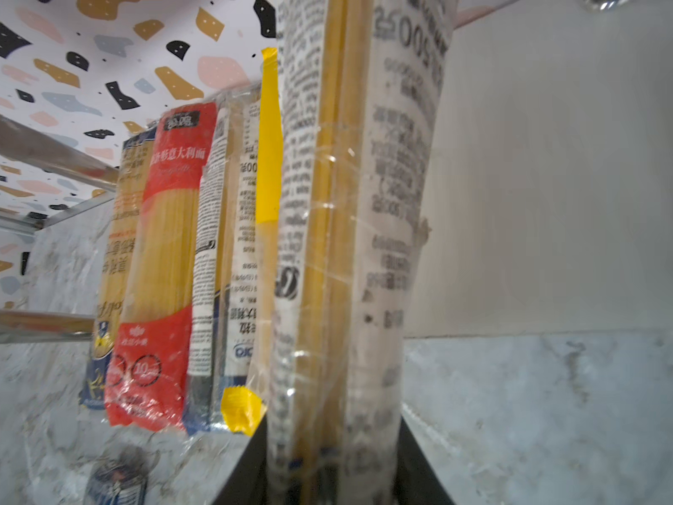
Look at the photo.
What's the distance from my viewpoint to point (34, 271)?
about 599 mm
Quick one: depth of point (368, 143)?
about 63 mm
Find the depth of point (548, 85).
about 168 mm
